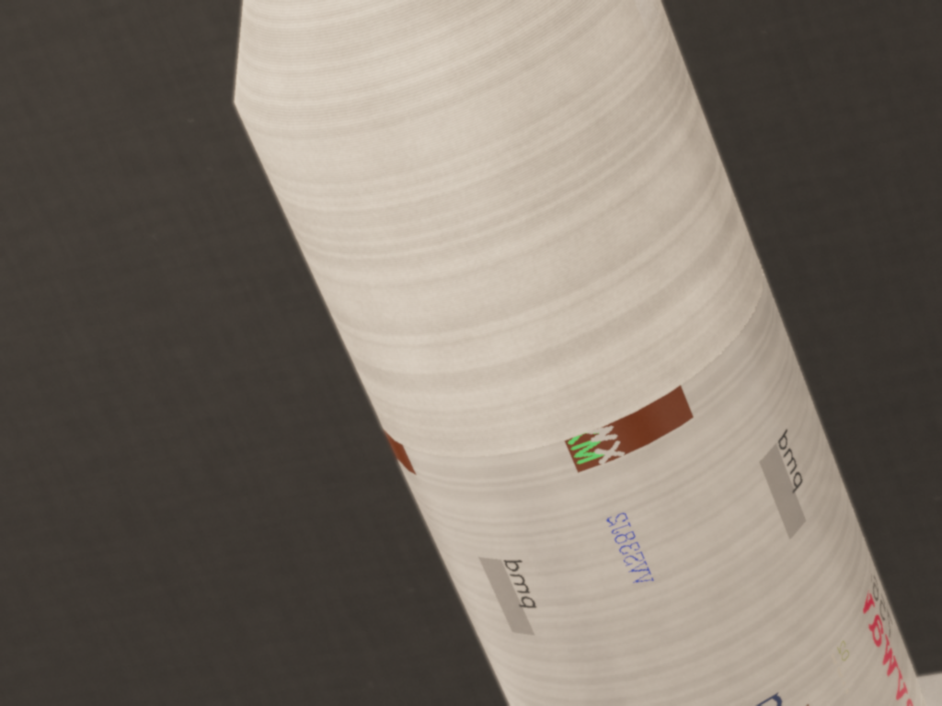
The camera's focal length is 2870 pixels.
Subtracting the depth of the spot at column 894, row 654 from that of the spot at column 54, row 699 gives 14.4 inches.
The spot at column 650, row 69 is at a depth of 22.2 inches.
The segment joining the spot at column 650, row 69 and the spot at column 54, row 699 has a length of 20.0 inches.
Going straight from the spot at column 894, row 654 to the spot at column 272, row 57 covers 7.8 inches.
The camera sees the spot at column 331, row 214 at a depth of 22.2 inches.
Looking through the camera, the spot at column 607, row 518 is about 23.0 inches away.
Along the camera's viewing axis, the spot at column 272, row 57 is 22.0 inches out.
